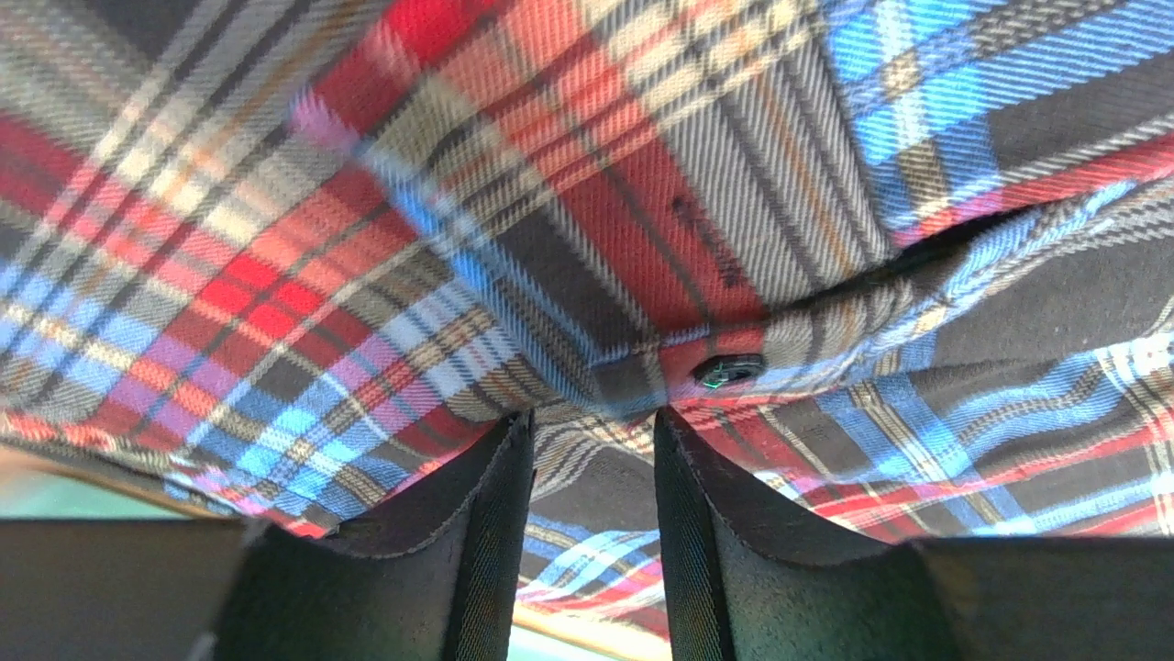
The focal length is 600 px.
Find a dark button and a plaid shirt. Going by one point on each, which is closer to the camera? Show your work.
Dark button: at (723, 370), depth ≈ 12.2 cm
Plaid shirt: at (393, 221), depth ≈ 10.1 cm
Comparison: 10.1 < 12.2
Closer to the camera: plaid shirt
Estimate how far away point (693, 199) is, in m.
0.099
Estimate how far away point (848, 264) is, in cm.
10.8
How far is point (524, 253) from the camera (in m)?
0.106
